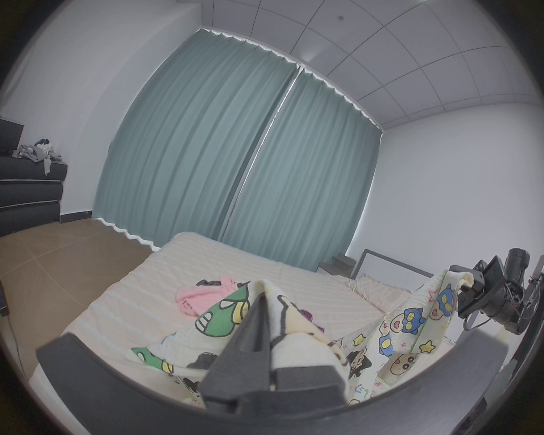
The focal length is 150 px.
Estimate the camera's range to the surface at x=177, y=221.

135.7 cm

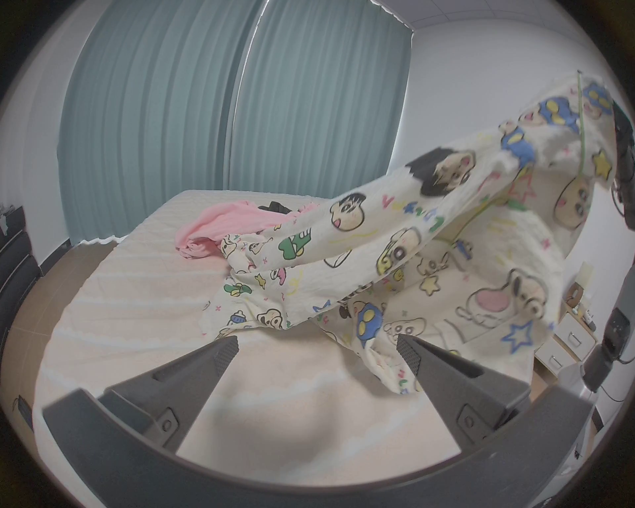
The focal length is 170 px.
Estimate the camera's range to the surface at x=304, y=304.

16.6 cm

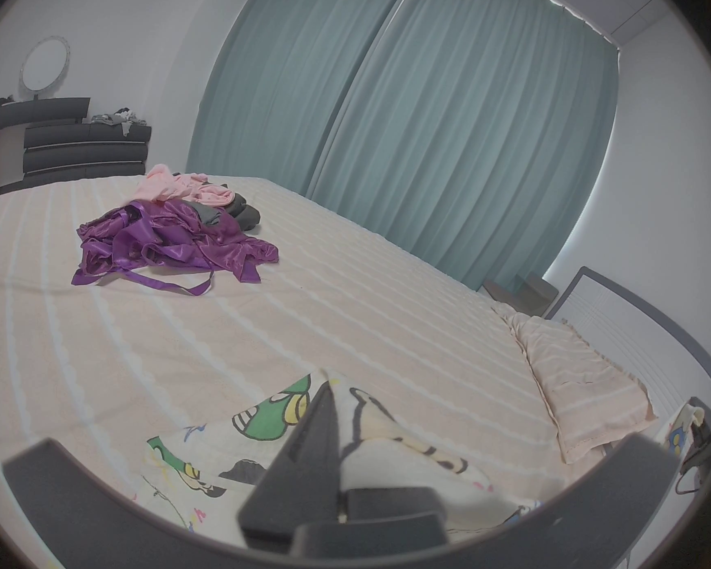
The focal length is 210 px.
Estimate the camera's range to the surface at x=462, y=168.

111.9 cm

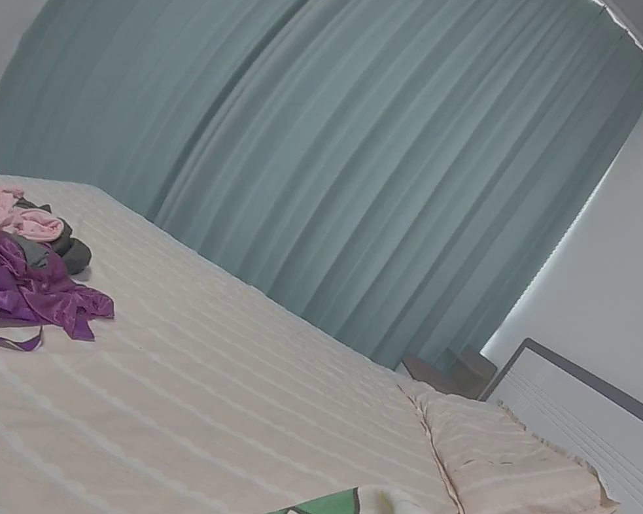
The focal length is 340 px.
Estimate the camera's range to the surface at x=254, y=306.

116.7 cm

